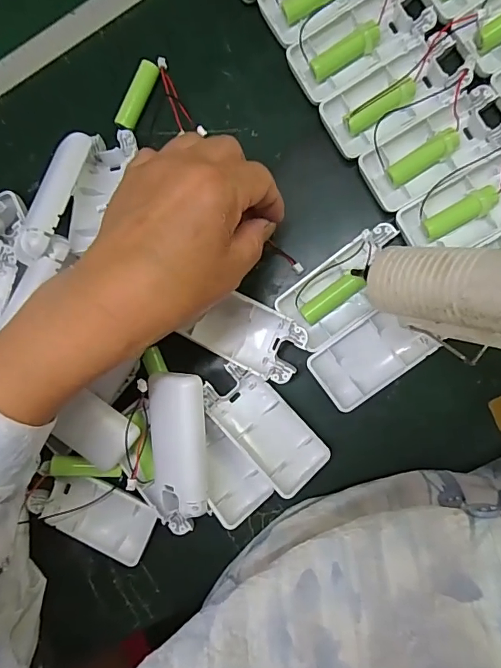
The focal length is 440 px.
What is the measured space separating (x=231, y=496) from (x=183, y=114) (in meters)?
0.276

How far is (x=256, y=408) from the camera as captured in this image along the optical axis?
316 millimetres

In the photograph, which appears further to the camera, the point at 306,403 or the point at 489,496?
the point at 306,403

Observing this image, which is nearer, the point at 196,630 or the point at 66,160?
the point at 196,630

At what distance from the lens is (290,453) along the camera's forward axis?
31.1 cm

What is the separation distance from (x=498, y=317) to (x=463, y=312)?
0.056ft

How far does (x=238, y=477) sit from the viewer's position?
317 millimetres

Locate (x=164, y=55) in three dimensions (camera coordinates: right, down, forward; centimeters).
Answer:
(-6.3, -20.4, 32.6)

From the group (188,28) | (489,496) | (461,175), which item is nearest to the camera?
(489,496)

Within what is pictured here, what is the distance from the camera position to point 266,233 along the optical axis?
267 millimetres

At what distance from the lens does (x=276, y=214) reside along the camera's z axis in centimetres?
27.1

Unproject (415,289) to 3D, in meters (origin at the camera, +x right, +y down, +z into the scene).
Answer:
(0.087, -0.023, 0.234)

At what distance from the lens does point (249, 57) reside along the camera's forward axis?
31.9 centimetres

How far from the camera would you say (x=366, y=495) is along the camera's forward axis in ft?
0.917

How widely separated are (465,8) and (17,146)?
1.099 feet

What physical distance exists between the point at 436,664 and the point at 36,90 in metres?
0.426

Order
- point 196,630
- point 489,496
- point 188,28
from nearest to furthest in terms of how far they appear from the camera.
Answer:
point 196,630 < point 489,496 < point 188,28

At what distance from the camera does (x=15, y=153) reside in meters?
0.348

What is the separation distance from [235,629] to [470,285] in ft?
0.598

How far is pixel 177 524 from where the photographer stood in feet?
1.037

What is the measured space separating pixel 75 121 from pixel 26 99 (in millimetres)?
46

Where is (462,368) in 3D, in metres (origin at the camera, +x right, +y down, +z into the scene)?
(0.143, 0.023, 0.300)
